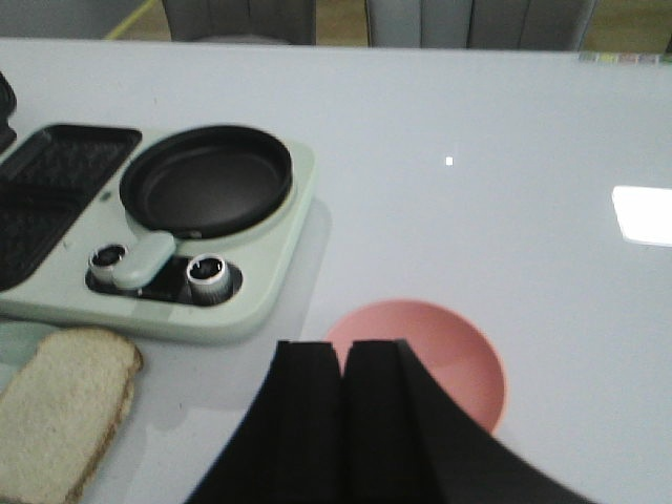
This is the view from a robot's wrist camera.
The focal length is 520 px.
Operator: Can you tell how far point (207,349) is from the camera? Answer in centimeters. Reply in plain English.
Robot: Looking through the camera, point (207,349) is about 45.5 cm away.
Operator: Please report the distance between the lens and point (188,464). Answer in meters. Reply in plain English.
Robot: The distance between the lens and point (188,464) is 0.387 m.
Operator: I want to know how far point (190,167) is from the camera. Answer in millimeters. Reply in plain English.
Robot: From where the picture was taken, point (190,167) is about 550 mm away.
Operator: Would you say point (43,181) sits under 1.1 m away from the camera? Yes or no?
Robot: Yes
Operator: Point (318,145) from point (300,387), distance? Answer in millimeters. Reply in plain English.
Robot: The vector from point (318,145) to point (300,387) has a length of 583 mm.
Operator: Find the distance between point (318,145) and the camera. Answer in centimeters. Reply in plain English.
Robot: Point (318,145) appears at a camera distance of 66.0 cm.
